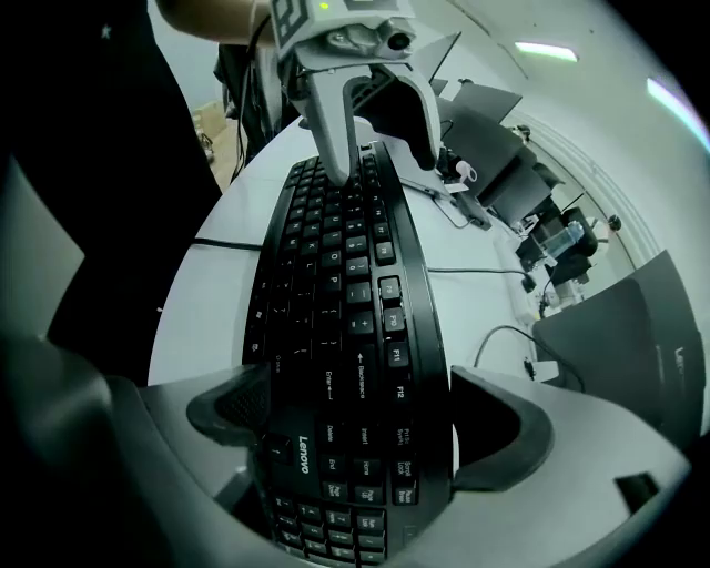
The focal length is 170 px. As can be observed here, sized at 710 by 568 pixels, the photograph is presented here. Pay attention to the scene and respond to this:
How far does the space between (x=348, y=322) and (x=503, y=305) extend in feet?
1.134

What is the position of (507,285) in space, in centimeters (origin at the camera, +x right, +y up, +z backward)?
(35.0, -0.6, -31.2)

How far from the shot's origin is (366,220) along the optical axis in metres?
0.134

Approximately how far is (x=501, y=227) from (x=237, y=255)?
2.456 ft

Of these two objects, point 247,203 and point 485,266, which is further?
point 485,266

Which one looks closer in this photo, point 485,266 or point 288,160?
point 288,160

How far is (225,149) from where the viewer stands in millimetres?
1225

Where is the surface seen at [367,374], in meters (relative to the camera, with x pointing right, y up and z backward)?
(0.007, -0.058, -0.099)

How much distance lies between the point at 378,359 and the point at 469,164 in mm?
657

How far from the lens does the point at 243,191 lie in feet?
0.643

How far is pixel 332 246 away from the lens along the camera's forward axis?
129 mm

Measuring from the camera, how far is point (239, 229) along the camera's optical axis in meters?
0.170

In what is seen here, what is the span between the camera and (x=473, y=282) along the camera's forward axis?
0.268 meters

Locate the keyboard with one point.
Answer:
(345, 276)

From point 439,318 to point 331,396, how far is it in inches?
6.66

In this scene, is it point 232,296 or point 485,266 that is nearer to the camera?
point 232,296

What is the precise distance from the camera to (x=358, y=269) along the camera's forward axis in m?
0.120

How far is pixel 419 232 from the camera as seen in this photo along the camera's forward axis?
273 mm
